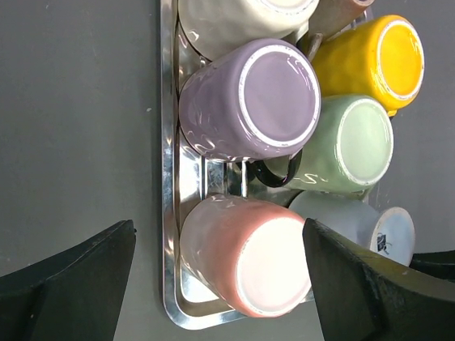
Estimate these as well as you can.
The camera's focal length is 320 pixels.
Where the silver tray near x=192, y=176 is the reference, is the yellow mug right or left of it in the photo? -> right
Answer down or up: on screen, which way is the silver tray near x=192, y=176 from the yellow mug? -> down
